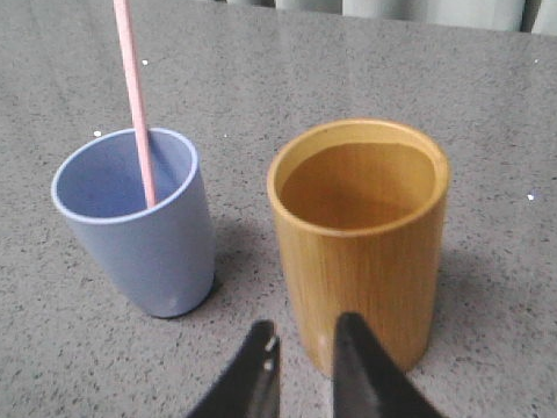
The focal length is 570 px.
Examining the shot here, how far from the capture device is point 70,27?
0.682m

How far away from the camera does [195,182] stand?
306 millimetres

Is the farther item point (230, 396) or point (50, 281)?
point (50, 281)

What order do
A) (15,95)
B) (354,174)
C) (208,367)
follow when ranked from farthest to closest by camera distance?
(15,95) → (208,367) → (354,174)

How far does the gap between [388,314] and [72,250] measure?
0.840 feet

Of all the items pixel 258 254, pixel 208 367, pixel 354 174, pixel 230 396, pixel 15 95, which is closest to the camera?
pixel 230 396

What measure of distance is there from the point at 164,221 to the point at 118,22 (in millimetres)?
110

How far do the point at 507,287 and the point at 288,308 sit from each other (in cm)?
13.9

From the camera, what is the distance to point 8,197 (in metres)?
0.478

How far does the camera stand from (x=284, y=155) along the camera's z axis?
0.270m

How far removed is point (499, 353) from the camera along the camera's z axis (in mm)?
324

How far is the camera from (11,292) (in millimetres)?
404

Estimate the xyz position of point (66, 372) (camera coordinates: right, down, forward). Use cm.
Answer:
(-12.7, 9.8, 35.3)

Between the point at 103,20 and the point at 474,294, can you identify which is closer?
the point at 474,294

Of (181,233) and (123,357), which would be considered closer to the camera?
(181,233)

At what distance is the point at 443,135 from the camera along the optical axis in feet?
1.529

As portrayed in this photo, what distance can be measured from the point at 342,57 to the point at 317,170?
31.3 centimetres

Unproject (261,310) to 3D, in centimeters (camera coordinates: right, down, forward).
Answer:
(-1.1, 6.5, 36.5)

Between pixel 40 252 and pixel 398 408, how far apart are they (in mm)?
398

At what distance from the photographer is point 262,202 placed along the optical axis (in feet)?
1.428

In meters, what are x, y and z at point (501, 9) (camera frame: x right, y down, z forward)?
(0.218, -0.194, 0.551)

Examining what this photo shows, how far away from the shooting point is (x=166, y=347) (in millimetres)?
355

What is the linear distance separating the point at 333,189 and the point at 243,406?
0.742 ft
